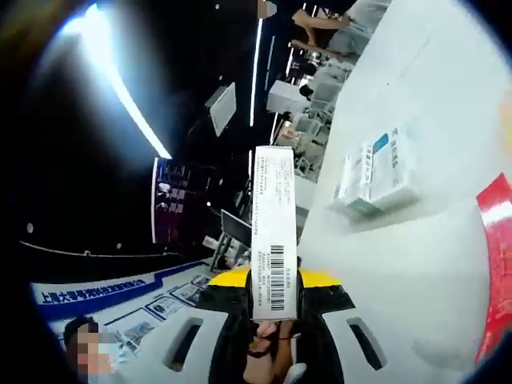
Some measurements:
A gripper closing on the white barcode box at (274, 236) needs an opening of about 2.8cm.
